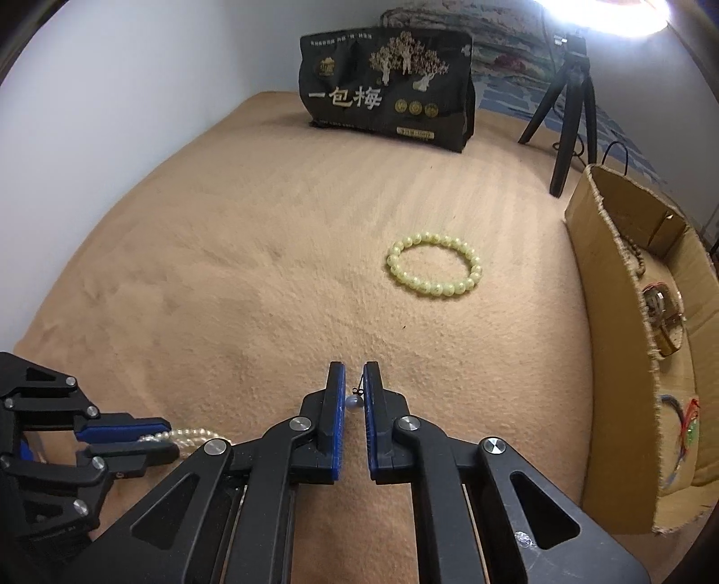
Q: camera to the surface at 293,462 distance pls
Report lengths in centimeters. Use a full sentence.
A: From the lens, the surface at 293,462 is about 6.6 centimeters away.
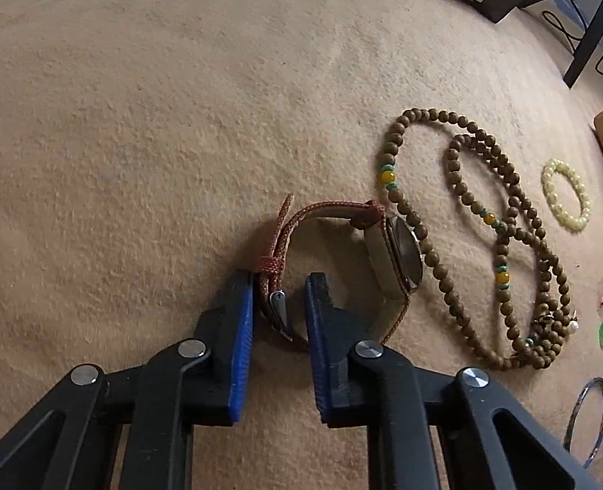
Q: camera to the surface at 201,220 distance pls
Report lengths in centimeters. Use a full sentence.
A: From the lens, the surface at 201,220 is about 12.3 centimeters away.
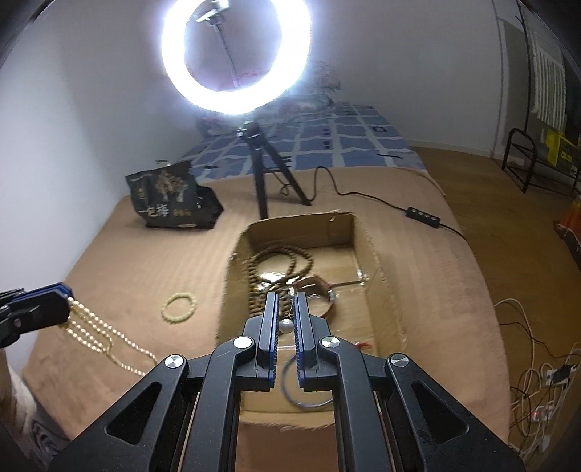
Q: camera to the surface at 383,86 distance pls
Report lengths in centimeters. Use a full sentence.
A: From the lens, the surface at 383,86 is about 113.7 centimeters away.
